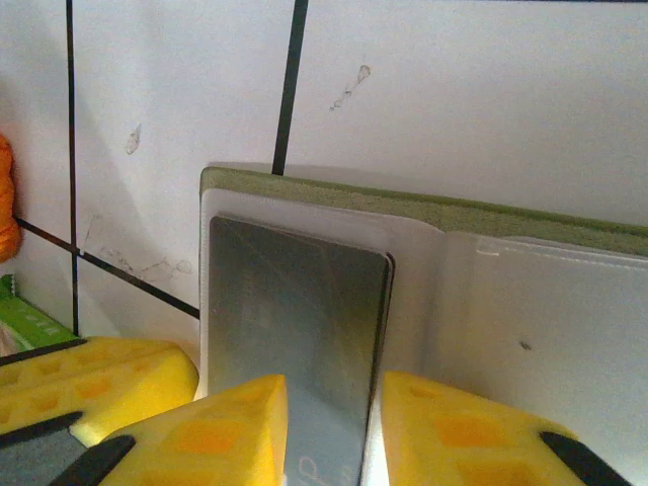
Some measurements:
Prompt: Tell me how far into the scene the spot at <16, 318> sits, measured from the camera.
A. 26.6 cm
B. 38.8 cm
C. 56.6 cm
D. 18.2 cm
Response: D.

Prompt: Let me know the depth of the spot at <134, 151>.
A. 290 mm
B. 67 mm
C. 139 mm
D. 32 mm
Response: C.

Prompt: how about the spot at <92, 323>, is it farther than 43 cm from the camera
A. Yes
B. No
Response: B.

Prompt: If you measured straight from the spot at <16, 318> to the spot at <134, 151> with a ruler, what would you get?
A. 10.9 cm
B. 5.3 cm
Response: A.

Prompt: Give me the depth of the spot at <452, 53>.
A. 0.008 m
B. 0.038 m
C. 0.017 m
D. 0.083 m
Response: D.

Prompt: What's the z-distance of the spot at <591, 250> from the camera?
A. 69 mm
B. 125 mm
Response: A.

